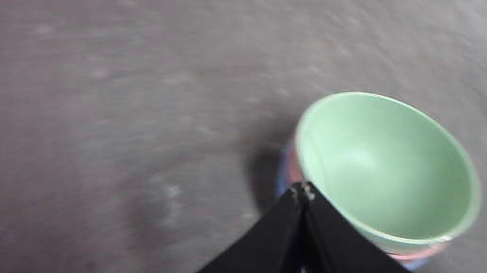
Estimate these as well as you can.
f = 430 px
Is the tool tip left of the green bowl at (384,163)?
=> Yes.
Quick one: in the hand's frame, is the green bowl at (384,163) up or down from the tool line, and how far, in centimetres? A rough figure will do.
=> 13 down
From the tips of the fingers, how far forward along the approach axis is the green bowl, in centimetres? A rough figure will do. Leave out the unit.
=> 26
